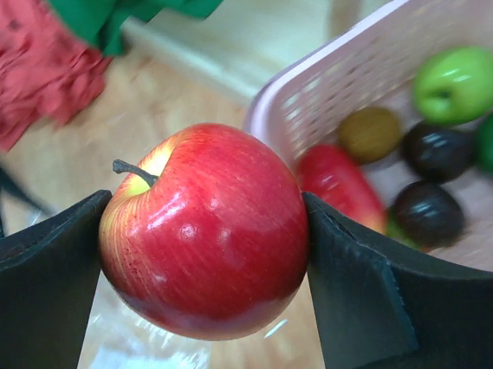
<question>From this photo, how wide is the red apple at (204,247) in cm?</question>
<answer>7.2 cm</answer>
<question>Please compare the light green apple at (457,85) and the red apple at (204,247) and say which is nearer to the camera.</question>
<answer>the red apple</answer>
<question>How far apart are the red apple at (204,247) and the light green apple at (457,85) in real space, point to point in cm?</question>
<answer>34.1 cm</answer>
